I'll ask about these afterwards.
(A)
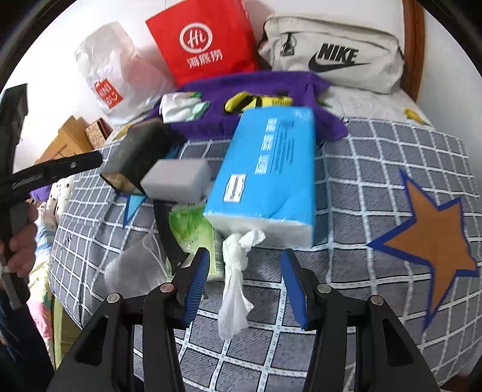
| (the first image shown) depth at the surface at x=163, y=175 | 21.0 cm |
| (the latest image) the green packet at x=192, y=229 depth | 17.5 cm |
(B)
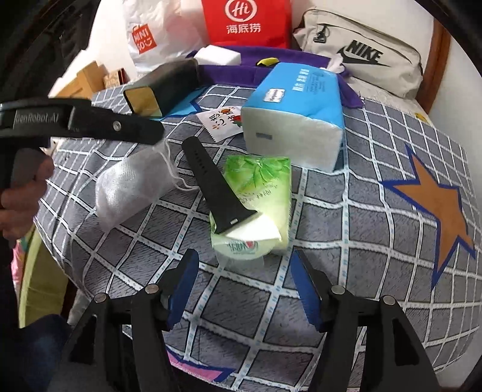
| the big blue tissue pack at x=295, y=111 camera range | 12.9 cm |
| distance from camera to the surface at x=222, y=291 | 11.5 cm |
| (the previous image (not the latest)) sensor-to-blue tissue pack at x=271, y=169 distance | 14.9 cm |
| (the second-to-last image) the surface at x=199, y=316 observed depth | 15.5 cm |
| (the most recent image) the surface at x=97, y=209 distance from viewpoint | 16.3 cm |
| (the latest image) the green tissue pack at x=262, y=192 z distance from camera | 13.0 cm |
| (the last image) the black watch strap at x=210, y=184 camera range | 14.1 cm |
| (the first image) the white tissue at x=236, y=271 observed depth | 14.6 cm |
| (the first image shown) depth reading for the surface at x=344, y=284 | 13.1 cm |
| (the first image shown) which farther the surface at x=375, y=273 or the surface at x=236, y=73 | the surface at x=236, y=73 |
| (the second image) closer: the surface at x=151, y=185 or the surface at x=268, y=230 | the surface at x=268, y=230 |
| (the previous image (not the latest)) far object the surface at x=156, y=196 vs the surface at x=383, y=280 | the surface at x=156, y=196 |
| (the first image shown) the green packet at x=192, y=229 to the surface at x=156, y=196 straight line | 9.2 cm |
